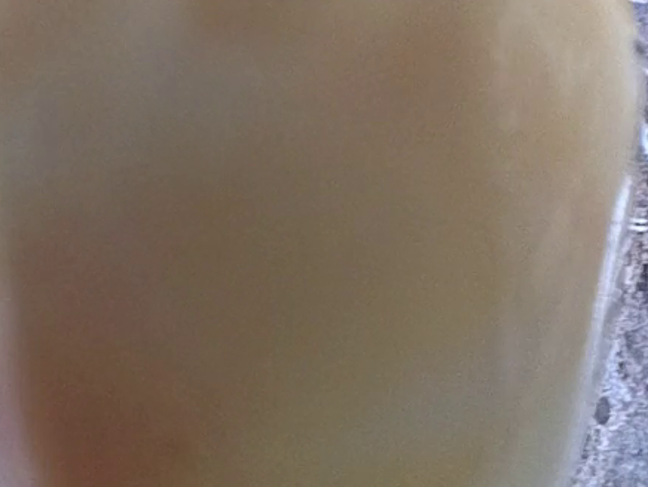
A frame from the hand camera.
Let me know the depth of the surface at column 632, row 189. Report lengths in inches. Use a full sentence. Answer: The depth of the surface at column 632, row 189 is 12.0 inches.
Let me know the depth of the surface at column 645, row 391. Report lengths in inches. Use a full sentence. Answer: The depth of the surface at column 645, row 391 is 10.2 inches.
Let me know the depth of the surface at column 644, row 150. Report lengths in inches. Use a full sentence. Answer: The depth of the surface at column 644, row 150 is 12.0 inches.
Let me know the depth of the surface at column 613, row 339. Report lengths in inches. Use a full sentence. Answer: The depth of the surface at column 613, row 339 is 11.0 inches.
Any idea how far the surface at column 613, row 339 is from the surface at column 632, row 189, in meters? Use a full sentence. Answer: The 3D distance between the surface at column 613, row 339 and the surface at column 632, row 189 comes to 0.102 meters.
